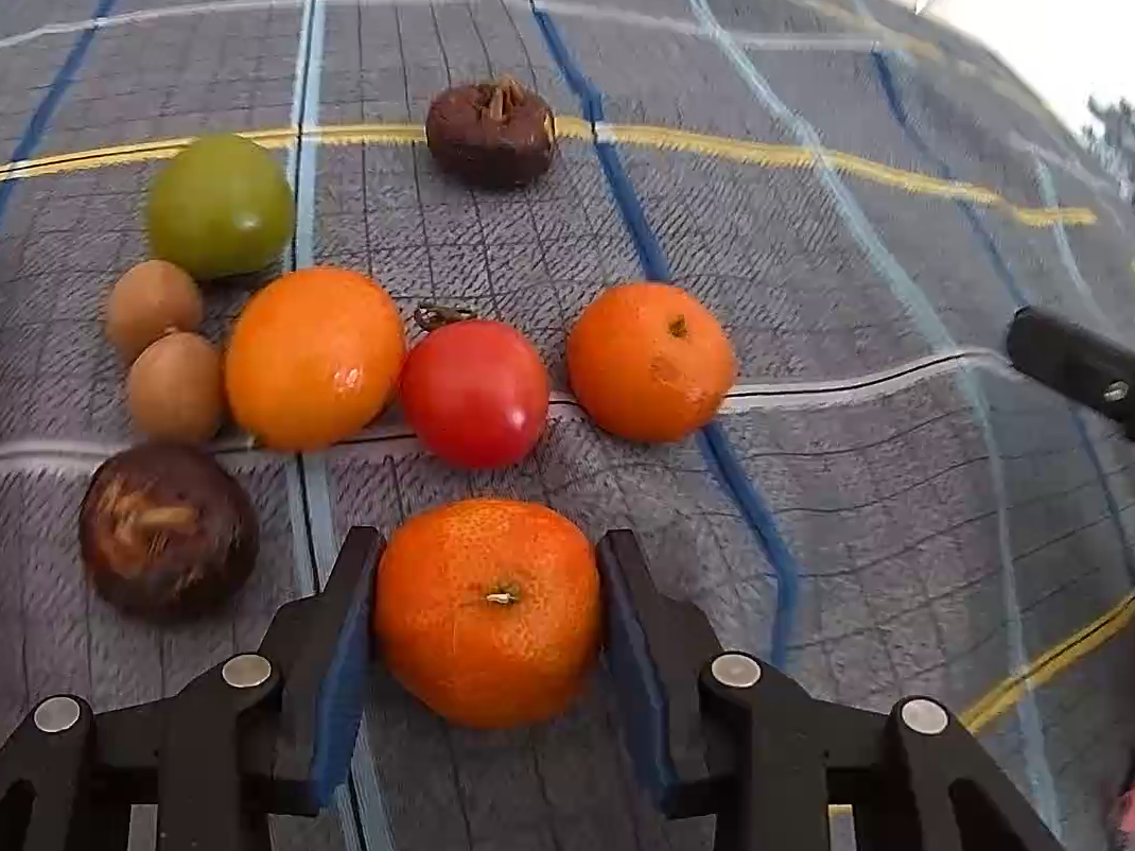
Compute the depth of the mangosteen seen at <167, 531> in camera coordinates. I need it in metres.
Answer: 0.10 m.
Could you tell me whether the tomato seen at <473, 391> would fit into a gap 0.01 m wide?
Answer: No.
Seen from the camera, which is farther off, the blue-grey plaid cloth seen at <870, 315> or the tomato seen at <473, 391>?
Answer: The blue-grey plaid cloth.
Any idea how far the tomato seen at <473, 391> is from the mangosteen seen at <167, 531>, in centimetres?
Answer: 6 cm.
